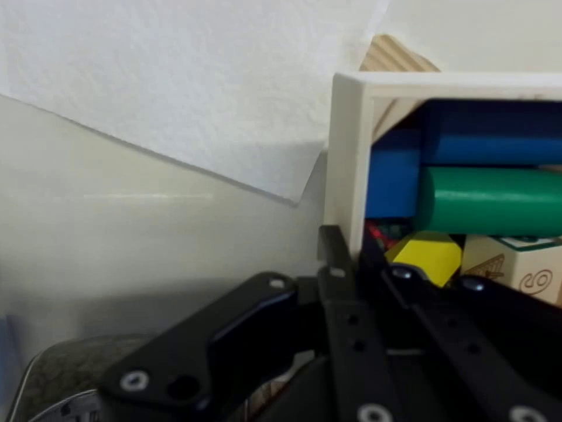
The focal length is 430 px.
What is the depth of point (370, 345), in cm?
8.9
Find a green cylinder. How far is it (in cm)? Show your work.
Pixel: (501, 202)
Endpoints: (497, 235), (499, 168)
Size in the image = √((499 − 497)² + (235 − 168)²) = 67 px
Physical size ≈ 2.7 cm
Distance = focal length × physical size / size in the image = 430 × 2.7 / 67 = 17.3 cm
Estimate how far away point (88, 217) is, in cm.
28.3
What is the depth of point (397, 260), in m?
0.183
